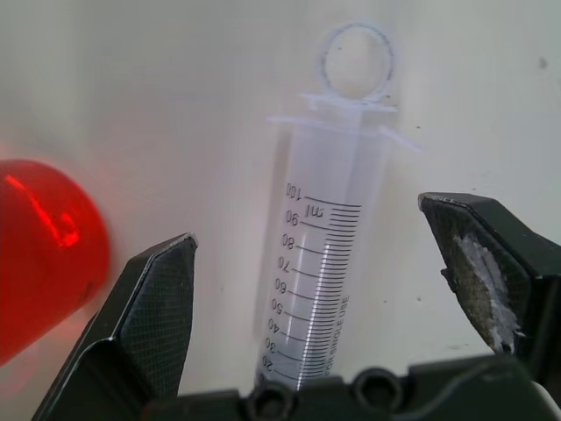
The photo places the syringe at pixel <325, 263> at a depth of 4.5 in.
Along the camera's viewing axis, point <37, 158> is 5.8 in out.
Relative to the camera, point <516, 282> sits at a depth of 2.5 in.
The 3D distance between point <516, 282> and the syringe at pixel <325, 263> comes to 2.3 in.
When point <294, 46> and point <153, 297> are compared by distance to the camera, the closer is point <153, 297>.
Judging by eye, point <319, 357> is 4.8 in from the camera.
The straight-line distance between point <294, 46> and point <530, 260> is 3.5 in.
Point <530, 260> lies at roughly 2.4 in from the camera.
